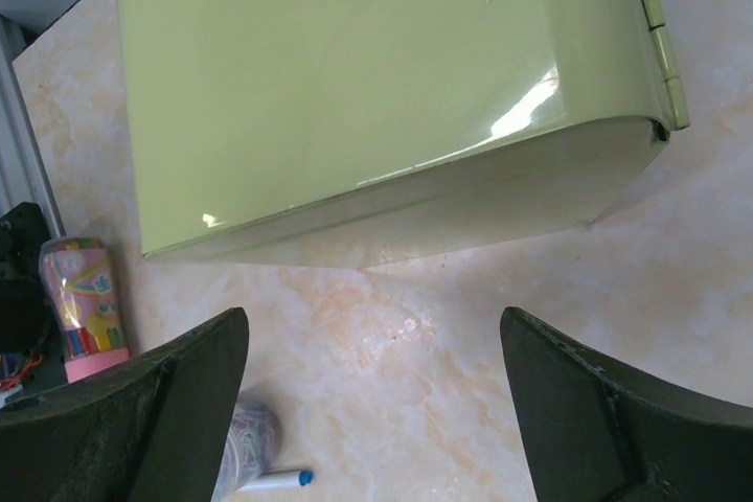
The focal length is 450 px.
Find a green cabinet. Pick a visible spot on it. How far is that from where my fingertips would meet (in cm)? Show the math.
Where the fingertips would meet: at (374, 316), depth: about 14.9 cm
Green cabinet: at (361, 105), depth: about 10.5 cm
Ahead = object depth - fingertip depth = 10.5 - 14.9 = -4.4 cm
Right of the fingertips: about -0.2 cm
Down from the fingertips: about -5.5 cm
Total distance = sqrt(ahead^2 + right^2 + down^2) = sqrt((-4.4)^2 + (-0.2)^2 + (-5.5)^2) = 7.0 cm
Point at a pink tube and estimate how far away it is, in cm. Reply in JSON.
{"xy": [84, 309], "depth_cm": 34.0}
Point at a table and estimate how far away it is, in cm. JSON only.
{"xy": [737, 263], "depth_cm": 23.8}
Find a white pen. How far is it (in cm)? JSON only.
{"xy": [279, 481], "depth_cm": 31.1}
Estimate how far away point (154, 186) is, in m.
0.134
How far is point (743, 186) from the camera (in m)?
0.239
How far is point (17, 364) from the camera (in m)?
0.395
